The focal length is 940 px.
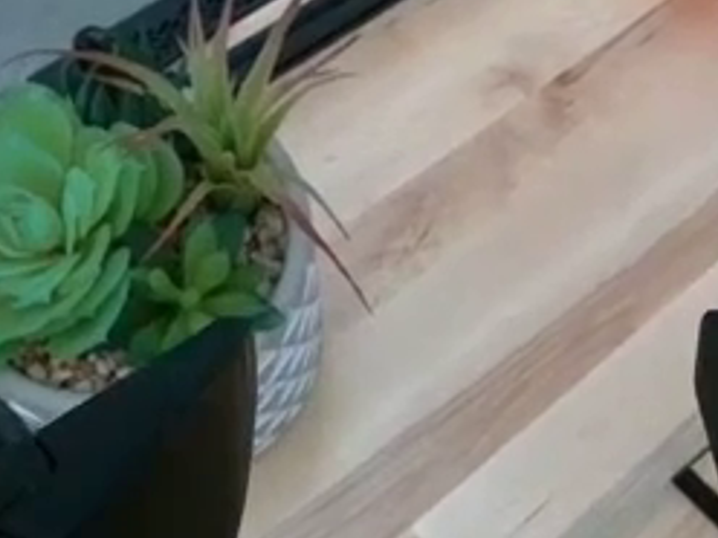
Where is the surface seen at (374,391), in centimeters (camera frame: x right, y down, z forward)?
(0.8, 5.6, 43.6)

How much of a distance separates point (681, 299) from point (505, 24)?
0.600 ft

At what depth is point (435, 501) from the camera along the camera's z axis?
16.37 inches

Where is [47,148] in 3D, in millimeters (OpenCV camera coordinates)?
(-102, -40, 310)

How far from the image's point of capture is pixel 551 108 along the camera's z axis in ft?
1.633

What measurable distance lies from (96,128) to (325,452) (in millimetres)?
187

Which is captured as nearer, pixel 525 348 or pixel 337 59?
pixel 525 348

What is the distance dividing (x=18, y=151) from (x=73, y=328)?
6.1 centimetres

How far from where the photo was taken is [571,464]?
421 mm

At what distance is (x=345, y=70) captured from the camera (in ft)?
1.663

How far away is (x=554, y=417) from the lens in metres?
0.430

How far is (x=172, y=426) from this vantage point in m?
0.079

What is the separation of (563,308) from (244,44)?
8.44 inches

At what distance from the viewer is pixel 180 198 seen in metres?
0.314

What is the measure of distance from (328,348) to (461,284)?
0.072 meters

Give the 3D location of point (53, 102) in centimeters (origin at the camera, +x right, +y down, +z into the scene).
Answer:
(-10.4, -5.7, 31.8)

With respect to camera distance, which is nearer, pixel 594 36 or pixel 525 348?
pixel 525 348

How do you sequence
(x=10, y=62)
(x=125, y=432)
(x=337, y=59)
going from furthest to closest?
(x=10, y=62)
(x=337, y=59)
(x=125, y=432)

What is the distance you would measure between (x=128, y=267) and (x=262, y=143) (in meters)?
0.059

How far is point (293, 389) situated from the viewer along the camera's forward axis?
38.0cm

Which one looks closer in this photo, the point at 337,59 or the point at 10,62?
the point at 337,59

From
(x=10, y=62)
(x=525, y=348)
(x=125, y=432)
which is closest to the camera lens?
(x=125, y=432)

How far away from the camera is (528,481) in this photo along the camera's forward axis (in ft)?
1.373
